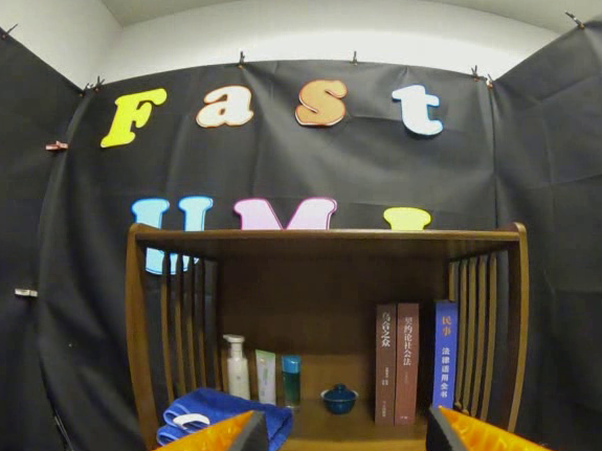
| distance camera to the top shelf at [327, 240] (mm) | 441 |
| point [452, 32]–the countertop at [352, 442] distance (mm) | 1976 |
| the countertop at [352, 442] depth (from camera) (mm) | 454 |
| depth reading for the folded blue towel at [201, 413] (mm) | 447 |
